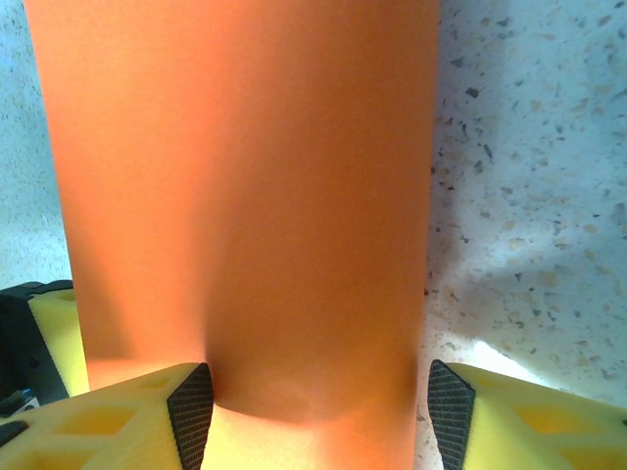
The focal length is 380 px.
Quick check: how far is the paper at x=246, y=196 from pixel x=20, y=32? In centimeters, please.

25 cm

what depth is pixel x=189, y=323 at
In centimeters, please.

10 cm

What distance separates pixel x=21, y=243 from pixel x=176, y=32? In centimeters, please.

41 cm

